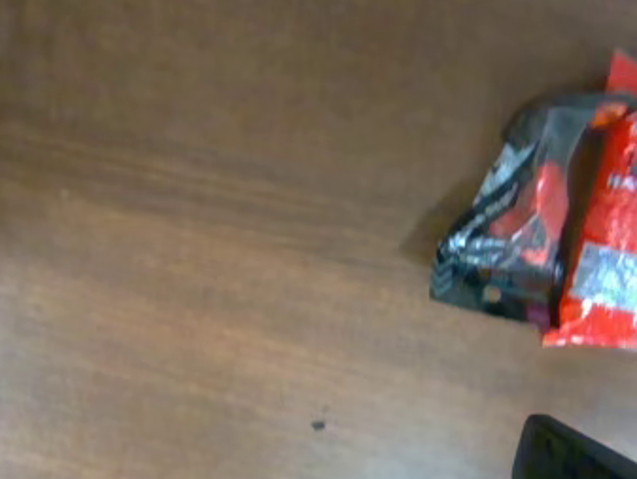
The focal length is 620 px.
Q1. Give me the depth of the spot at pixel (x=526, y=353). Give it in cm. No need to be exact.
A1. 39 cm.

Q2. Not the pixel distance, the real one: how far is the spot at pixel (x=418, y=461) from the spot at pixel (x=558, y=305), in cm? No need to be exact.
A2. 12 cm.

Q3. What distance is the spot at pixel (x=269, y=33) from the camera at, in cm? No need to be exact.
A3. 35 cm.

Q4. How far does the camera sit from the spot at pixel (x=556, y=63), in cm? No need to be exact.
A4. 37 cm.

Q5. What is the depth value of the spot at pixel (x=261, y=267), in cm? No need to be exact.
A5. 37 cm.

